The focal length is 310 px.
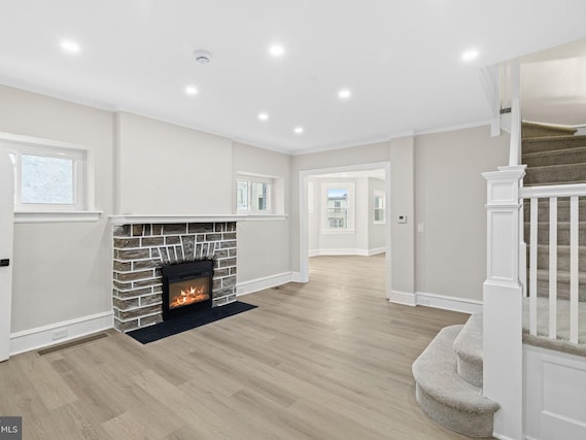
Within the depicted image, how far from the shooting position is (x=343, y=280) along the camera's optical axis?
6.33 meters

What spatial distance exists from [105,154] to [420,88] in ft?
11.3

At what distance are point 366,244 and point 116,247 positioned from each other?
805 cm

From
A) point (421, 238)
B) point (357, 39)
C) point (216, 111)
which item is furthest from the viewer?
point (421, 238)

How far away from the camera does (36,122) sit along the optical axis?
294cm

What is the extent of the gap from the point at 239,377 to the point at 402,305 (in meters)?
2.92

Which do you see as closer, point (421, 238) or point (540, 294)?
point (540, 294)

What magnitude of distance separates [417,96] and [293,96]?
1.30m

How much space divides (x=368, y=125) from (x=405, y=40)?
2.08 meters

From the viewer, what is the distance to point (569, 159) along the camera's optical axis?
3.43 meters

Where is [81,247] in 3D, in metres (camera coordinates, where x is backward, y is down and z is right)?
(-3.24, 0.30, -2.26)

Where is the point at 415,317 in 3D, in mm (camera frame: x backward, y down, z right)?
(-4035, 1247, 1555)

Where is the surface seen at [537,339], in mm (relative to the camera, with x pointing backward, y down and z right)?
(-1795, 667, 1358)

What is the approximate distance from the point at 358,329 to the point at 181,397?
6.93ft

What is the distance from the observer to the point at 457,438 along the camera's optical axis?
187 cm

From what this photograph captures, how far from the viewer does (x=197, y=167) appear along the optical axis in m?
4.32

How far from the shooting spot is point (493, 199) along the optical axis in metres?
1.87

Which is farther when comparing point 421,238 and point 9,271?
point 421,238

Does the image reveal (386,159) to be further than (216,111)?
Yes

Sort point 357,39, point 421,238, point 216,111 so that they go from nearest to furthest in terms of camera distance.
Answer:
point 357,39 → point 216,111 → point 421,238

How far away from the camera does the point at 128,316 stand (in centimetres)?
339

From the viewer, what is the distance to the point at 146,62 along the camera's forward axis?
249 cm

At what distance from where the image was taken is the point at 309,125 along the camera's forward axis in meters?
4.28
